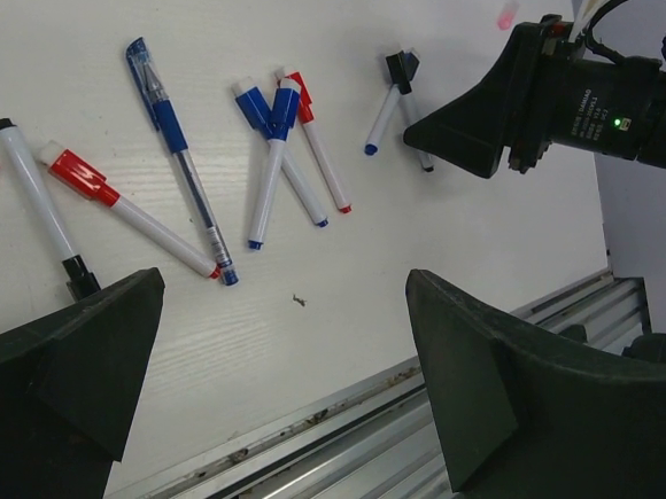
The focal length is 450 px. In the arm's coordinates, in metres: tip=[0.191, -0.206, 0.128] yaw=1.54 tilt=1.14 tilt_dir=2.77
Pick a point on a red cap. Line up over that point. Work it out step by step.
Red cap: at (78, 172)
Spot straight below the gripper: (160, 285)
Gap right in the image ≈ -0.047 m
Gap up in the image ≈ 0.055 m
Image right, in the arm's axes = (cos(yaw), sin(yaw)) = (cos(1.54), sin(1.54)) = (0.031, 1.000)
Image up, in the arm's axes = (-sin(yaw), cos(yaw)) = (-1.000, 0.031)
Move = gap right * image right + gap up * image up = -0.047 * (0.031, 1.000) + 0.055 * (-1.000, 0.031) = (-0.056, -0.045) m
Goal = tip + move = (0.191, -0.206) + (-0.056, -0.045) = (0.135, -0.251) m
Distance to move = sqrt((-0.056)^2 + (-0.045)^2) = 0.072 m
Already lined up (within 0.02 m)? 0.072 >= 0.02, so no
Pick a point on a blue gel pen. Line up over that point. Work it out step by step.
Blue gel pen: at (169, 125)
Spot straight below the gripper: (160, 285)
Gap right in the image ≈ -0.002 m
Gap up in the image ≈ 0.089 m
Image right, in the arm's axes = (cos(yaw), sin(yaw)) = (cos(1.54), sin(1.54)) = (0.031, 1.000)
Image up, in the arm's axes = (-sin(yaw), cos(yaw)) = (-1.000, 0.031)
Move = gap right * image right + gap up * image up = -0.002 * (0.031, 1.000) + 0.089 * (-1.000, 0.031) = (-0.089, 0.001) m
Goal = tip + move = (0.191, -0.206) + (-0.089, 0.001) = (0.102, -0.205) m
Distance to move = sqrt((-0.089)^2 + 0.001^2) = 0.089 m
Already lined up (within 0.02 m)? 0.089 >= 0.02, so no
